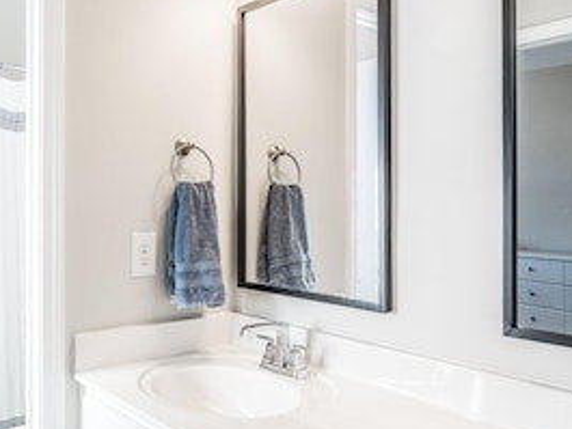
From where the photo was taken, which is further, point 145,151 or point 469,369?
point 145,151

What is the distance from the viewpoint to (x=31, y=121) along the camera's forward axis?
1.68 m

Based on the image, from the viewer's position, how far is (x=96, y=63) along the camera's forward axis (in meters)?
1.73

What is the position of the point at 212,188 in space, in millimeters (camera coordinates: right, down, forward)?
(-225, -81, 1926)

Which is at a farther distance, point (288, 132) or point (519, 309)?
point (288, 132)

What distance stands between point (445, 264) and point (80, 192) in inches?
38.3

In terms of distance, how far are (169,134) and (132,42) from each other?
29cm

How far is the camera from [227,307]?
2.04 metres

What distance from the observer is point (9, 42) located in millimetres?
2979

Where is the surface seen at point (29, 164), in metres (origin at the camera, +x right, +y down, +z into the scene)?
(-0.69, -0.13, 1.68)

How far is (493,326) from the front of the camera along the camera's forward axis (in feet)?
4.42

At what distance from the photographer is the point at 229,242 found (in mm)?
2012

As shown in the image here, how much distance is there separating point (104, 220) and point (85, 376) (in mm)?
419

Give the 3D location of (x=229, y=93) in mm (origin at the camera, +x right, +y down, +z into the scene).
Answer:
(-182, -391, 2026)

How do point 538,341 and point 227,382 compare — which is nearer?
point 538,341

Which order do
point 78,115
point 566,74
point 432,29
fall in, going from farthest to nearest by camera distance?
point 78,115
point 432,29
point 566,74

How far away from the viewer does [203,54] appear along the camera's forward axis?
6.43ft

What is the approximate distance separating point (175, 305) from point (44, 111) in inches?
25.7

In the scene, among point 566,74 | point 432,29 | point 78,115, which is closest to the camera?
point 566,74

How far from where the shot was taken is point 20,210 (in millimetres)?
2783

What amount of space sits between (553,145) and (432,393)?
595mm

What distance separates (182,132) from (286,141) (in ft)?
1.06

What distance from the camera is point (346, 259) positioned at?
1665 millimetres
